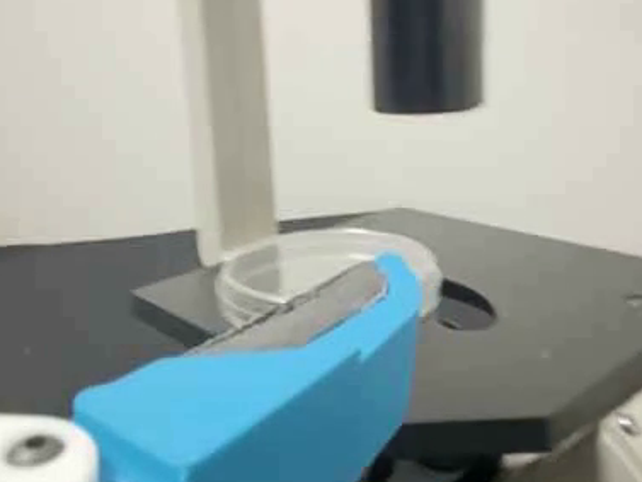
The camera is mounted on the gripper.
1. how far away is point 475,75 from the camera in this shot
291 mm.
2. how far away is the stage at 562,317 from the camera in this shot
299 mm.
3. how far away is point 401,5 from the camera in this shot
280 mm.
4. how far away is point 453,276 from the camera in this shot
355 mm.
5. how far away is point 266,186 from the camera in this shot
442 mm.
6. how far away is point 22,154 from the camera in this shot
1036 mm.
